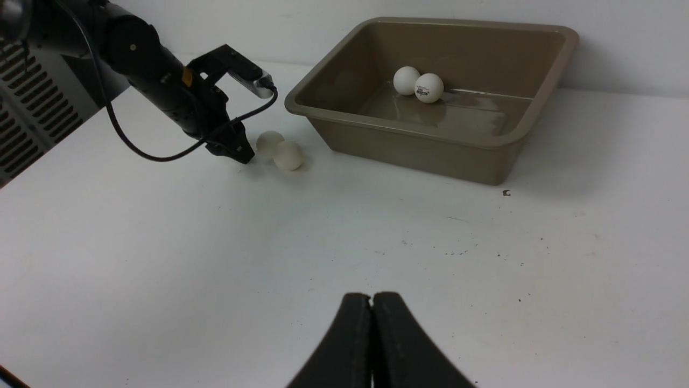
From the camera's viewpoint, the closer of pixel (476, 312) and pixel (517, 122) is pixel (476, 312).
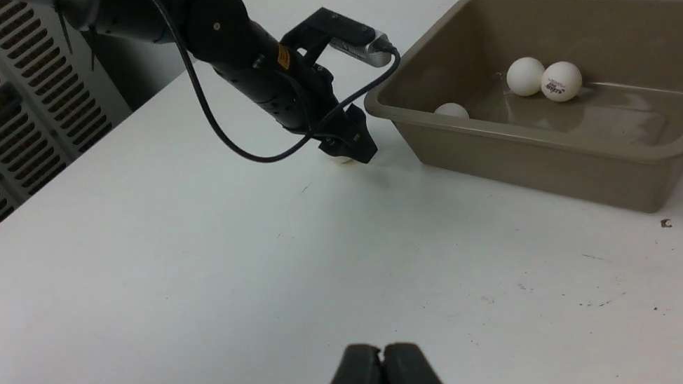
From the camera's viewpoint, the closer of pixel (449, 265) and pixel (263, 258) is pixel (449, 265).
